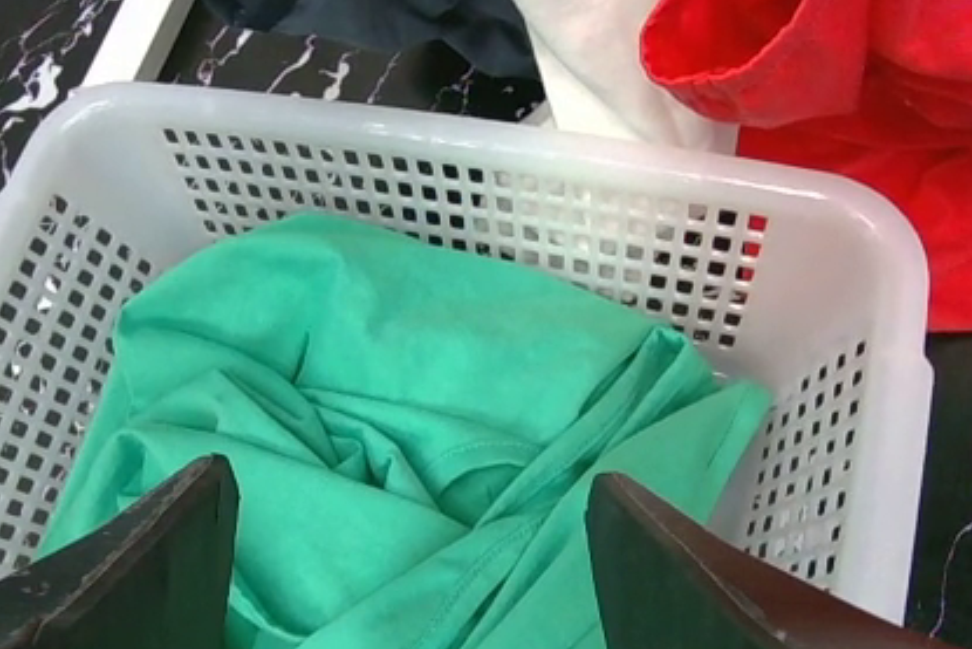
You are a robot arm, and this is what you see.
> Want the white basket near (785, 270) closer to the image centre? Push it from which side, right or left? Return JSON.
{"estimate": "right"}
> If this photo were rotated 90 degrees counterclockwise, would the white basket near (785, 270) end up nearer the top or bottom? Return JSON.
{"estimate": "top"}
